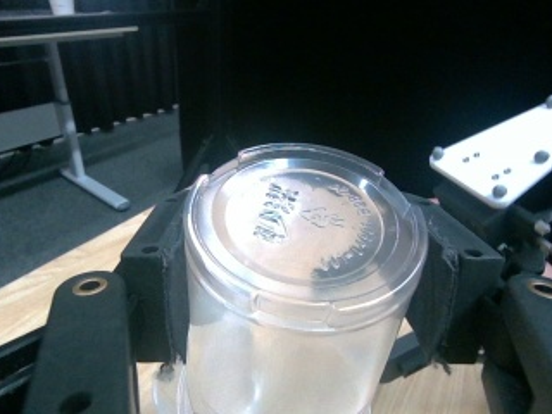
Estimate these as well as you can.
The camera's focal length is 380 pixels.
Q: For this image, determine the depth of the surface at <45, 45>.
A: 1393 mm
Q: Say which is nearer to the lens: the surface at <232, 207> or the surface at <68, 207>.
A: The surface at <232, 207>
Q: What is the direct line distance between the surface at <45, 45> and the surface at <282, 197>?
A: 1694 mm
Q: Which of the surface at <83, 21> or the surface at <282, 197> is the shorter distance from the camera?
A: The surface at <282, 197>
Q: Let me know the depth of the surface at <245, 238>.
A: 81 mm
